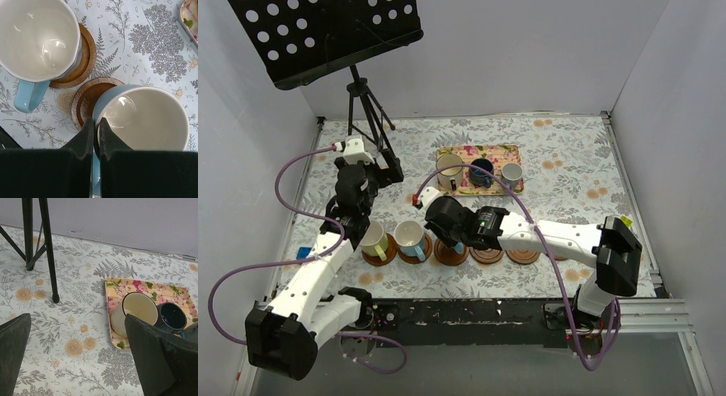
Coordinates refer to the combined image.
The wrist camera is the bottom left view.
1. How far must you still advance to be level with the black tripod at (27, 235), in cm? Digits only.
24.3
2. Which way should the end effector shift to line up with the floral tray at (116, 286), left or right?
right
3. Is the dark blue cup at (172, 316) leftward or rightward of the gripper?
right
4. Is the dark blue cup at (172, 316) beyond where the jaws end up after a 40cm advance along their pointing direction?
no
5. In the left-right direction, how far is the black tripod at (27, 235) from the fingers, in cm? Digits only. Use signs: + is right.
-11.2
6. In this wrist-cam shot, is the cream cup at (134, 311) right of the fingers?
yes
